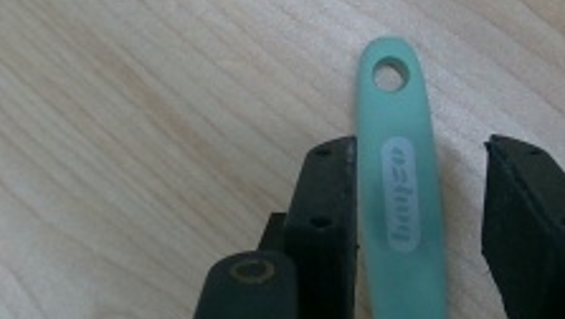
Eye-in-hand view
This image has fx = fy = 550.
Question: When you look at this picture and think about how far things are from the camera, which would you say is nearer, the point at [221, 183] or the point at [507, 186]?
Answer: the point at [507, 186]

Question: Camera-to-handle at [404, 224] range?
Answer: about 11.6 cm

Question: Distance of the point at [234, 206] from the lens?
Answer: about 12.9 cm

